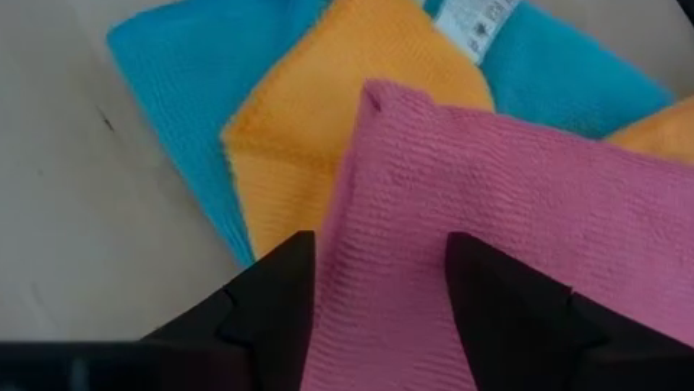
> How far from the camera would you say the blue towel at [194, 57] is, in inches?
About 5.7 inches
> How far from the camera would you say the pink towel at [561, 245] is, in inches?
About 4.5 inches
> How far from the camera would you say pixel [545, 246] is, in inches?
About 4.5 inches
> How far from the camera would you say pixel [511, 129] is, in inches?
About 4.6 inches
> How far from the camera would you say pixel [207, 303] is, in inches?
About 2.8 inches
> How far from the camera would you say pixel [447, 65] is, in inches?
About 6.0 inches
